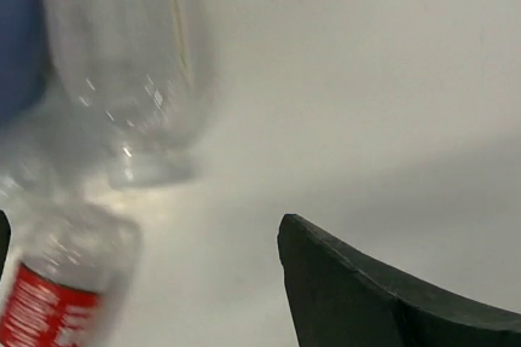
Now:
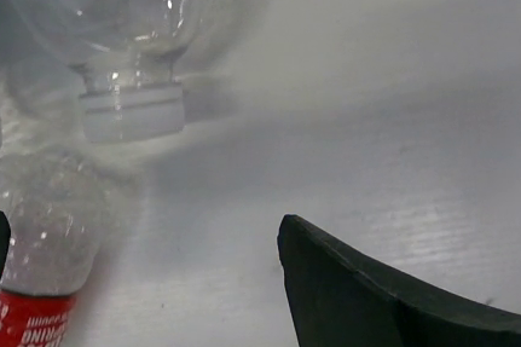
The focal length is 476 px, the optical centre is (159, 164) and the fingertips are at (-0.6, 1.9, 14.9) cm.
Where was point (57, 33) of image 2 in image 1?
[94, 121]
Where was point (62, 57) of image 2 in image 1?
[96, 138]
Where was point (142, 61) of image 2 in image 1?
[144, 140]
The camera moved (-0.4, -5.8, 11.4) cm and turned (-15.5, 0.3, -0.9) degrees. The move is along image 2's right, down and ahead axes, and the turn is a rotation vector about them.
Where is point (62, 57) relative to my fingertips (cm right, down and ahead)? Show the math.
Same point in image 1: (96, 138)
Lens distortion: small
Without the rotation = (96, 138) rotated by (15.5, -0.3, 0.9) degrees = (91, 2)
Shift in y = 2 - 57 = -55 px
Pixels from centre = 2 - 164 = -162 px
Depth = (focal length * move down - pixels from centre * move ahead) / shift = (476 * (-5.8) - (-162) * 11.4) / (-55) = (-2760.8 - (-1846.8)) / (-55) = -914 / (-55) = 16.6 cm
Right of the camera = (x - centre x) * depth / focal length = (62 - 159) * 16.6 / 476 = -3.4 cm
Down from the camera = (y - centre y) * depth / focal length = (57 - 164) * 16.6 / 476 = -3.7 cm
From the fingertips = (right, down, depth) - fingertips = (-3.4, -3.7, 16.6) - (-0.6, 1.9, 14.9) = (-2.8, -5.6, 1.7) cm
Between the fingers? no
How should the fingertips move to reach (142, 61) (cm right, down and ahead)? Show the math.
Same point in image 1: (144, 140)
Lens distortion: small
Without the rotation = (144, 140) rotated by (15.5, -0.3, 0.9) degrees = (142, 5)
Shift in y = 5 - 61 = -56 px
Pixels from centre = 5 - 164 = -159 px
Depth = (focal length * move down - pixels from centre * move ahead) / shift = (476 * (-5.8) - (-159) * 11.4) / (-56) = (-2760.8 - (-1812.6)) / (-56) = -948.2 / (-56) = 16.9 cm
Right of the camera = (x - centre x) * depth / focal length = (142 - 159) * 16.9 / 476 = -0.6 cm
Down from the camera = (y - centre y) * depth / focal length = (61 - 164) * 16.9 / 476 = -3.7 cm
From the fingertips = (right, down, depth) - fingertips = (-0.6, -3.7, 16.9) - (-0.6, 1.9, 14.9) = (0.0, -5.6, 2.0) cm
Between the fingers? no
